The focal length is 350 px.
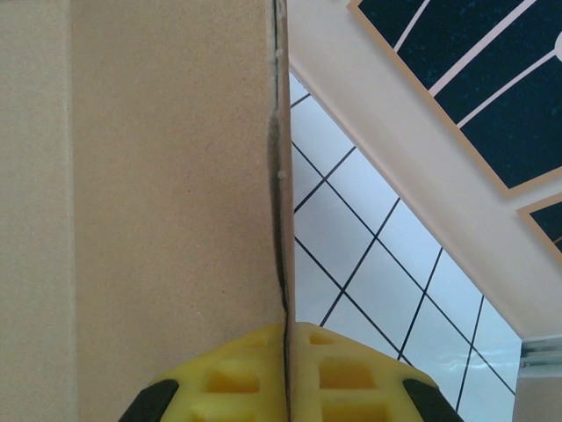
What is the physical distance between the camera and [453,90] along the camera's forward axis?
0.43 metres

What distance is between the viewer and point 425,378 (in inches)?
2.50

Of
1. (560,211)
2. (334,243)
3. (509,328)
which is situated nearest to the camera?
(334,243)

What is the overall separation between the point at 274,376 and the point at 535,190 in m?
0.50

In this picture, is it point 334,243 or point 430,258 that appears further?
point 430,258

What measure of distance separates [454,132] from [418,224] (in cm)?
13.7

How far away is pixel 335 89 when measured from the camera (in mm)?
503

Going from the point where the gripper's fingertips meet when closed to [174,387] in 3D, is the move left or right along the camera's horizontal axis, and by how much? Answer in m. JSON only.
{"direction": "left", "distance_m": 0.021}

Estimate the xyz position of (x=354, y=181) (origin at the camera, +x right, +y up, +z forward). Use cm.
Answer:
(10.0, 4.5, 47.0)

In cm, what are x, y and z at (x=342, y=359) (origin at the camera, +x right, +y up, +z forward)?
(1.3, -2.9, 7.1)

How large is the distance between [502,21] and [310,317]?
0.37 meters

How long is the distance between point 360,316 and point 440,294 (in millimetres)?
158

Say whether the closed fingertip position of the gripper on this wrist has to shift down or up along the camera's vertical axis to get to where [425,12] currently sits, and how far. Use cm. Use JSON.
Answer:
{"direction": "up", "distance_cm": 26.8}

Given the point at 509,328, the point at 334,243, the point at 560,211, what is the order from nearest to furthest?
the point at 334,243
the point at 560,211
the point at 509,328

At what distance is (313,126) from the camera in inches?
18.58

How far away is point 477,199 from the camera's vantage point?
481 millimetres

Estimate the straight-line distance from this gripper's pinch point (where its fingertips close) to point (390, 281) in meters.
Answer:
0.36

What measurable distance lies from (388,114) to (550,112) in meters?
0.18

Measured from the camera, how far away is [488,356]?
47.2 centimetres

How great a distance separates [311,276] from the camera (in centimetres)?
37.0

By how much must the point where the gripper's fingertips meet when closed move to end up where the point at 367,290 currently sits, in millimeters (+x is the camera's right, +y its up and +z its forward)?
(99, -54, 311)

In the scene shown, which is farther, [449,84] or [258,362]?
[449,84]

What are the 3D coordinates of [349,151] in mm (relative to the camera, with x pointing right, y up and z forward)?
(98, 89, 492)

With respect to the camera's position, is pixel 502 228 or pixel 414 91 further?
pixel 502 228

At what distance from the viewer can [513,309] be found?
0.54m

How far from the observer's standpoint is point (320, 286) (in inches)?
14.58

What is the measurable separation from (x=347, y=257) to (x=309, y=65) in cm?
28.5
